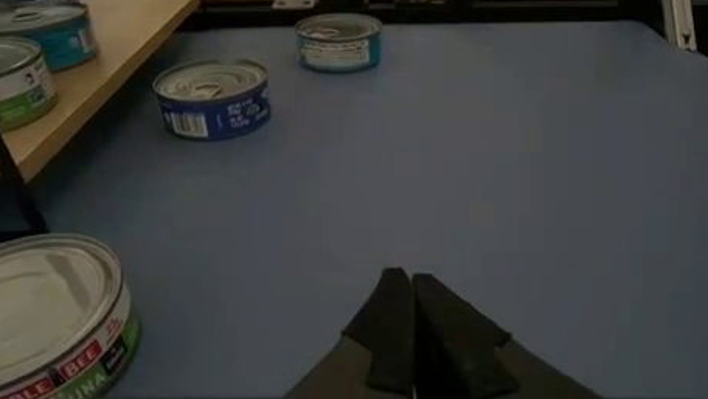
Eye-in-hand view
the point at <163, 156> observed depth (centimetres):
36
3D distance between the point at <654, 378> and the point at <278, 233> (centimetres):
19
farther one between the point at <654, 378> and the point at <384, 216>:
point at <384, 216>
